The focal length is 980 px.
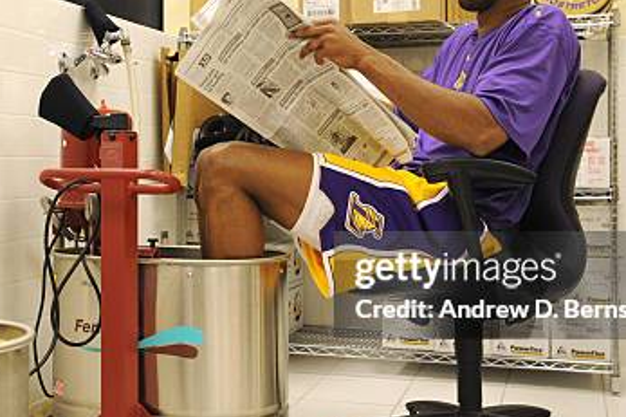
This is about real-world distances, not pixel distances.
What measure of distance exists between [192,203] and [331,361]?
31.2 inches

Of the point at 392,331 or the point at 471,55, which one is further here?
the point at 392,331

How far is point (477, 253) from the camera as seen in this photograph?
2.13 m

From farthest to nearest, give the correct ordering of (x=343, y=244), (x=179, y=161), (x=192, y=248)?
(x=179, y=161)
(x=192, y=248)
(x=343, y=244)

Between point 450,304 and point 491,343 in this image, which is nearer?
point 450,304

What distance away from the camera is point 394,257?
7.06 feet

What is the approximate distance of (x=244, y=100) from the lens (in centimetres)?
218

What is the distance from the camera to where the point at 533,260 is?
2.20 m

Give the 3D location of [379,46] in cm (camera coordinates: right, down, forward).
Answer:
(26, -62, 378)

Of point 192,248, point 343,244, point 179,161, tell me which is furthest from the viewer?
point 179,161

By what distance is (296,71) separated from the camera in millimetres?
2201

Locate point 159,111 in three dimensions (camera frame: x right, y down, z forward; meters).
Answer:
(-0.54, -0.34, 3.40)

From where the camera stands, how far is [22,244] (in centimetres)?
261

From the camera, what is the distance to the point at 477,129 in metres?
2.13

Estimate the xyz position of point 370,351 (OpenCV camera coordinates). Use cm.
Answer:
(20, 50, 349)

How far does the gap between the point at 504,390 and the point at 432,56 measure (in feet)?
4.25

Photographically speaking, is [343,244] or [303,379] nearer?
[343,244]

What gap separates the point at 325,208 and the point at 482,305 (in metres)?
0.45

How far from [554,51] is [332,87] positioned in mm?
498

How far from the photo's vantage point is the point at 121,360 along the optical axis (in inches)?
83.9

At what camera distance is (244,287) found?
2167mm

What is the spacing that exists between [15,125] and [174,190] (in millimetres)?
670

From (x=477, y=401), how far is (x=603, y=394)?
1060mm
